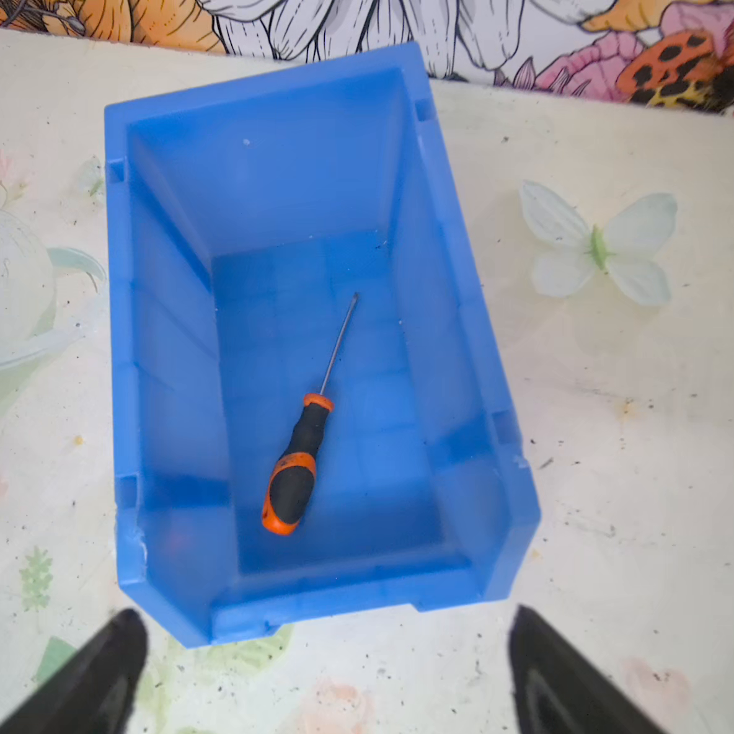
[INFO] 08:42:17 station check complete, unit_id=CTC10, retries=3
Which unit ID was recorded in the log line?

CTC10

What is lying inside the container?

A screwdriver is lying inside it.

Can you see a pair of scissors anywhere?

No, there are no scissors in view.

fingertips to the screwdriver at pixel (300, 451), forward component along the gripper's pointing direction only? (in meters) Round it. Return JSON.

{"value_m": 0.14}

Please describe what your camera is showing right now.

A blue plastic bin holding a black and orange screwdriver sits on a pale surface with faded prints, including a butterfly, with a colourful flower pattern along the top edge.

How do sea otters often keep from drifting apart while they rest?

They often wrap themselves in kelp or hold on to each other.

